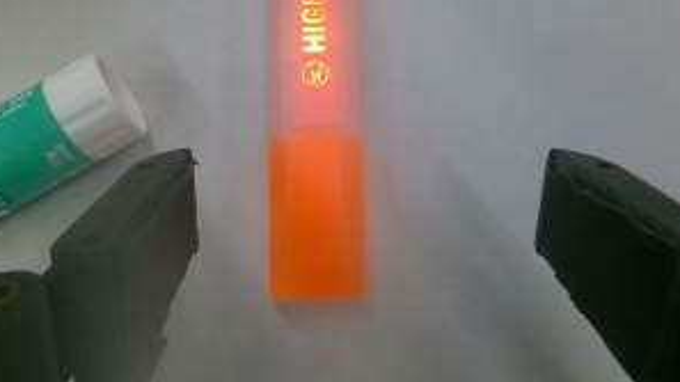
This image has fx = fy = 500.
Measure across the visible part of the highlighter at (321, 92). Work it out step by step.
Actual span ≈ 2.3 cm
Edge pixels: (271, 92), (358, 92)
Span in pixels = 358 − 271 = 87 px
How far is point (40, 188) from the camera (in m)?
0.126
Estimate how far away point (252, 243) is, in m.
0.132
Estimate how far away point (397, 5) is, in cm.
14.7
